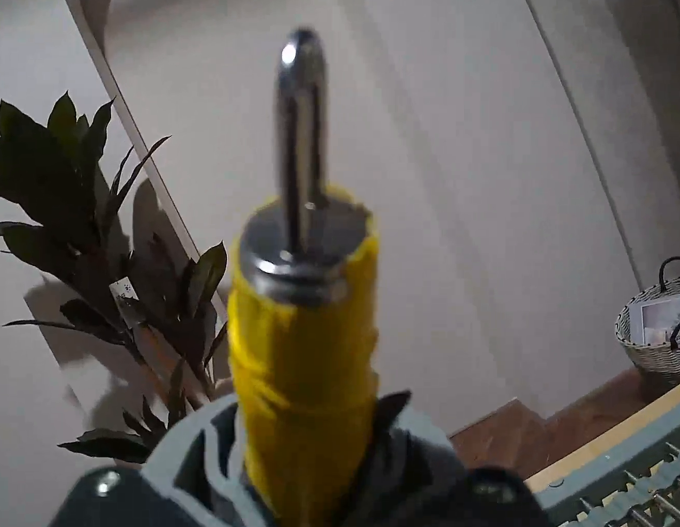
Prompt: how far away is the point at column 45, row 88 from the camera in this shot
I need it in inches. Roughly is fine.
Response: 52 in.

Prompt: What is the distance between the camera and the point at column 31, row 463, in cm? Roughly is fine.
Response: 159 cm.

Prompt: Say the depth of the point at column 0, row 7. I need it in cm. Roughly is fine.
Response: 126 cm.

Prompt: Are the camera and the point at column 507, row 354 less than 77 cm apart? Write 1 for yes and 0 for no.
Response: 0

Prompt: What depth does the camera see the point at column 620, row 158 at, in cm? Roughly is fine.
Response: 185 cm.

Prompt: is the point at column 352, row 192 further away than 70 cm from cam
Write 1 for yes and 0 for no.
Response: 1

